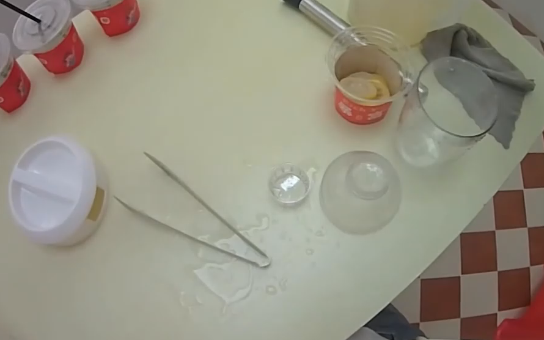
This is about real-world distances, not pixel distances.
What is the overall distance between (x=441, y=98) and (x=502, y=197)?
0.94 m

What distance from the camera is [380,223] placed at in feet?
1.29

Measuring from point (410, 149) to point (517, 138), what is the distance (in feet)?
0.53

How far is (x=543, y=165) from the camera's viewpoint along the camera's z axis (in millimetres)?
1164

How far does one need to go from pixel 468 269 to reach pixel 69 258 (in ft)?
3.69

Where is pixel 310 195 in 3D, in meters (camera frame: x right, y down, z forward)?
(0.042, 0.028, 0.415)

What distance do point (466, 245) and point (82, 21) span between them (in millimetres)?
1205

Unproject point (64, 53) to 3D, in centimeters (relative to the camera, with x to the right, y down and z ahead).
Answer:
(-29.3, -15.2, 44.9)

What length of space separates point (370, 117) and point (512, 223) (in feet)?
3.36

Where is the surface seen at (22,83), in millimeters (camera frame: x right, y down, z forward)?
(-371, -113, 456)

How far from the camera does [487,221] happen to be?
3.633 ft

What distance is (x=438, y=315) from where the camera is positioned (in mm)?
1037

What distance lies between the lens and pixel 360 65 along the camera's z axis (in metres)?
0.43

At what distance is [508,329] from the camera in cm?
94.7

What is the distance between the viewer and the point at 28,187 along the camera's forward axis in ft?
1.22

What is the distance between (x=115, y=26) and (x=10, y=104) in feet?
0.66

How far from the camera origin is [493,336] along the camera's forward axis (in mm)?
984

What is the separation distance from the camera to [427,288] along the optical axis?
3.505 ft
